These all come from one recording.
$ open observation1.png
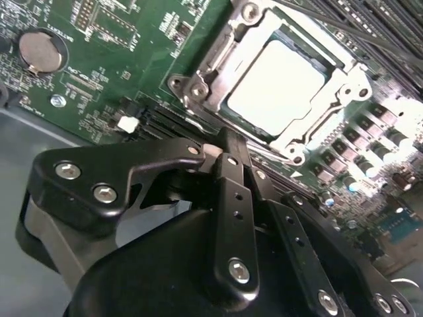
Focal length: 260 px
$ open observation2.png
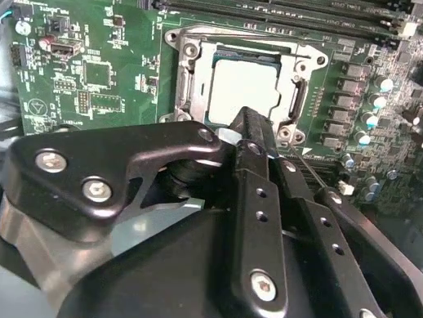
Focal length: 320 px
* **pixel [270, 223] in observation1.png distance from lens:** 0.092 m.
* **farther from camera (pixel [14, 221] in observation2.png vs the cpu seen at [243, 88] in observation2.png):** The cpu seen at [243, 88] in observation2.png.
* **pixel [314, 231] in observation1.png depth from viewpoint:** 0.104 m.
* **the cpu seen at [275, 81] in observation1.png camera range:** 0.142 m.
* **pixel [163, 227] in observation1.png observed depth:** 0.075 m.
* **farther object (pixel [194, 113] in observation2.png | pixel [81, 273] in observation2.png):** Pixel [194, 113] in observation2.png.
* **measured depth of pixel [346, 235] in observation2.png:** 0.105 m.
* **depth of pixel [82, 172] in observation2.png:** 0.073 m.
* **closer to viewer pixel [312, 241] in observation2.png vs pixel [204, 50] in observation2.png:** Pixel [312, 241] in observation2.png.
